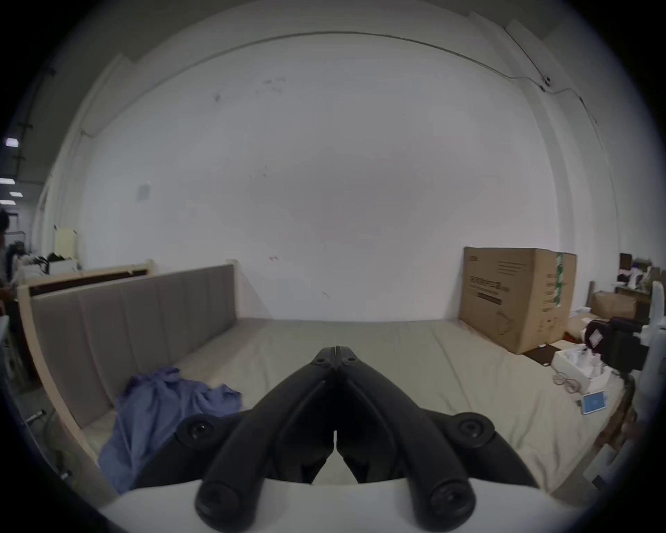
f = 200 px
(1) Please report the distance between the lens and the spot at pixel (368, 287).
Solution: 46.9 inches.
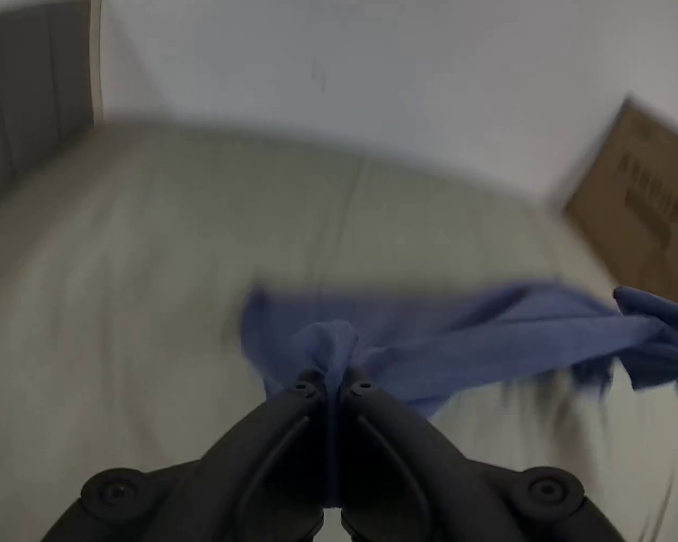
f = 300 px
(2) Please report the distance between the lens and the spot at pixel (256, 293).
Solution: 12.7 inches.
